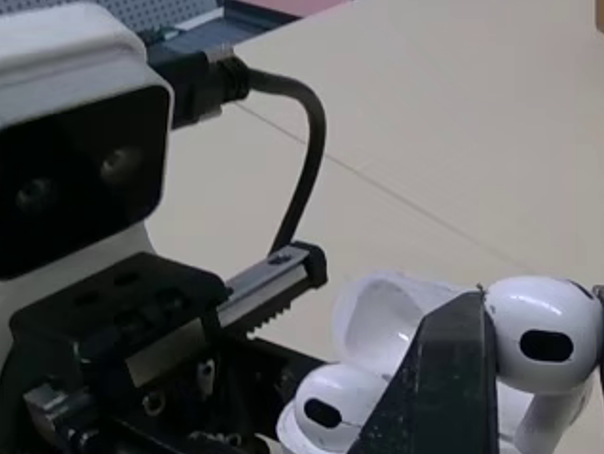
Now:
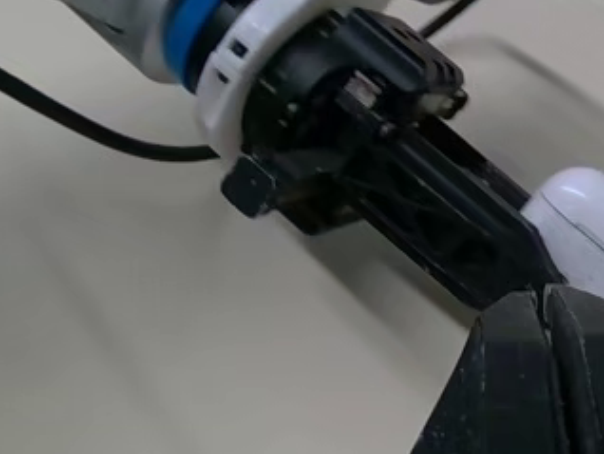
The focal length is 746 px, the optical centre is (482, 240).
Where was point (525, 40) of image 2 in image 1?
hidden
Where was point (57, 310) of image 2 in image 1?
out of view
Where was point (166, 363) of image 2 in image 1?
out of view
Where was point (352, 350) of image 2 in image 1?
out of view
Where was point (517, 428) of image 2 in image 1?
on the gripper
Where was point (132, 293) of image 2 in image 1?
out of view
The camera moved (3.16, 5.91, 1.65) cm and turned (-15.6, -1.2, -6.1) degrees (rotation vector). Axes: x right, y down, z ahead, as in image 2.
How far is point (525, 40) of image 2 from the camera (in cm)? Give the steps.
Match in image 1: hidden, so can't triangulate
Estimated depth ≈ 31.3 cm
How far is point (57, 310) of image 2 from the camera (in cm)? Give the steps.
Match in image 1: out of view, so can't triangulate
Estimated depth ≈ 23.3 cm
